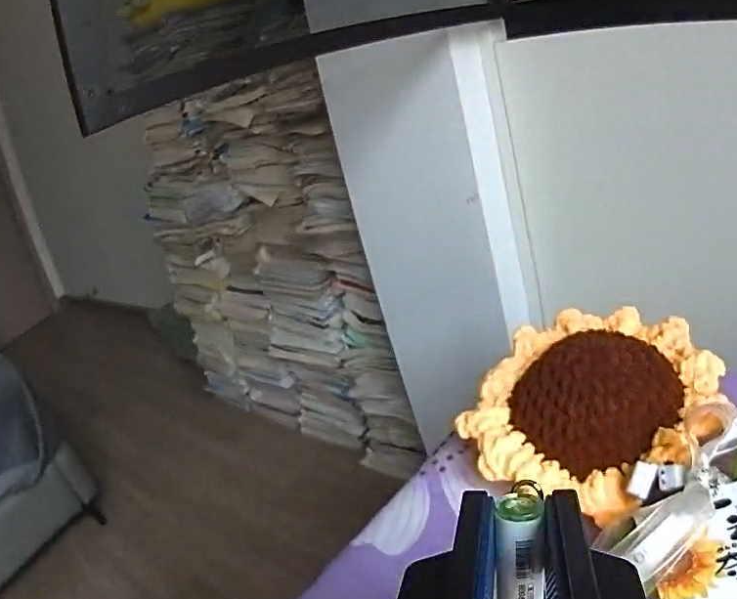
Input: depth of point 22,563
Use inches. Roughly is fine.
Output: roughly 48 in
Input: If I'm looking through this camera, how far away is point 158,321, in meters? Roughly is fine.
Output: roughly 2.07 m
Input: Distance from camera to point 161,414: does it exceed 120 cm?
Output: yes
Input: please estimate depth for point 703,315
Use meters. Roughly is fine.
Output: roughly 0.66 m
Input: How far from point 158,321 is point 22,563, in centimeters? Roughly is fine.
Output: roughly 101 cm
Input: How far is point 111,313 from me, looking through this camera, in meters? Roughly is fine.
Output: roughly 2.98 m
